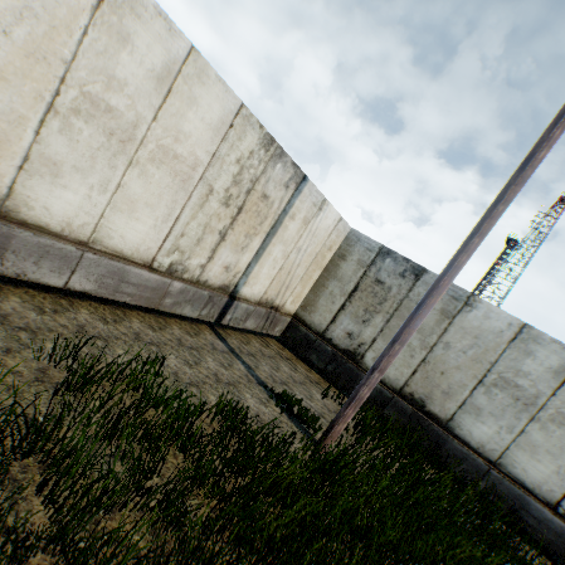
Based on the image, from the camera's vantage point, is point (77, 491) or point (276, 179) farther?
point (276, 179)

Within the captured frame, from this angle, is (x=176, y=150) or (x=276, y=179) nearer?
(x=176, y=150)

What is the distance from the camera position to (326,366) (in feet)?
35.4

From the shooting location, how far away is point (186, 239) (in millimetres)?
6887

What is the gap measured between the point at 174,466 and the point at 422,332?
25.4ft

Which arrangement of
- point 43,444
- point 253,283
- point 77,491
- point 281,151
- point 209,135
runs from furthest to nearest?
point 253,283, point 281,151, point 209,135, point 43,444, point 77,491

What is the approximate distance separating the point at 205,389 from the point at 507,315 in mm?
7164

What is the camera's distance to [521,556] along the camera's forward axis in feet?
22.9

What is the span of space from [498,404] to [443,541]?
4861 millimetres

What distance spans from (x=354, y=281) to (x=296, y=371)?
118 inches

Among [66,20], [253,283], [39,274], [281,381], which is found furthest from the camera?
[253,283]

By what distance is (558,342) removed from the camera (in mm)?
8845

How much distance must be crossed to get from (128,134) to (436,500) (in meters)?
7.13

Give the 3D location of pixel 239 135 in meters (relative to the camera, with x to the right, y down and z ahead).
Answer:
(-0.71, -2.32, 6.62)

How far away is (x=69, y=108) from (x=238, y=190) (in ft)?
10.4

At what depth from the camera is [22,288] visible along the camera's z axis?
510 cm

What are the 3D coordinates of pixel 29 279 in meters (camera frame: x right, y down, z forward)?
(-3.31, -0.03, 5.03)

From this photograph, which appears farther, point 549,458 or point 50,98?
point 549,458

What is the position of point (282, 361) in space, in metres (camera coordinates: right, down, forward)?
(-0.02, 1.98, 9.84)

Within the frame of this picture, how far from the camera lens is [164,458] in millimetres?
3345

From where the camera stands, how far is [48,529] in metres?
2.33

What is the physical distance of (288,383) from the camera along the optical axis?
8478 mm

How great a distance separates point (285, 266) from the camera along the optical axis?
9.81 m
